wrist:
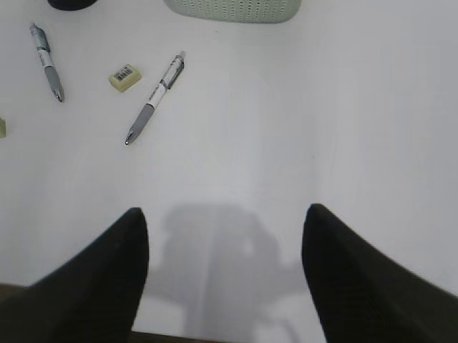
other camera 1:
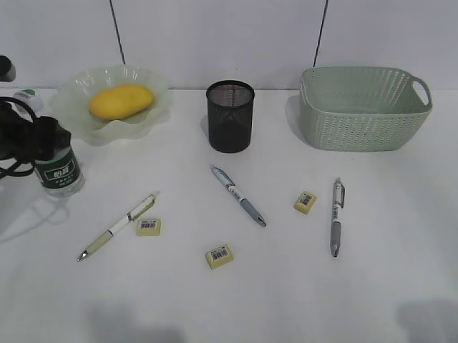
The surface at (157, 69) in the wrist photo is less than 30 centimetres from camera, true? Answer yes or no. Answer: no
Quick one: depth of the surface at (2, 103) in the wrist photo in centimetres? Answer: 41.0 centimetres
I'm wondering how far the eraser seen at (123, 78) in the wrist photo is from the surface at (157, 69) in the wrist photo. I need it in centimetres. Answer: 4.4 centimetres
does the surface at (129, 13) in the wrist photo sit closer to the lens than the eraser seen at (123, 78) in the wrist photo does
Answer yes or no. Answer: no
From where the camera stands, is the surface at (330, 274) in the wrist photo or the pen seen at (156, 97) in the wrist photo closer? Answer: the surface at (330, 274) in the wrist photo
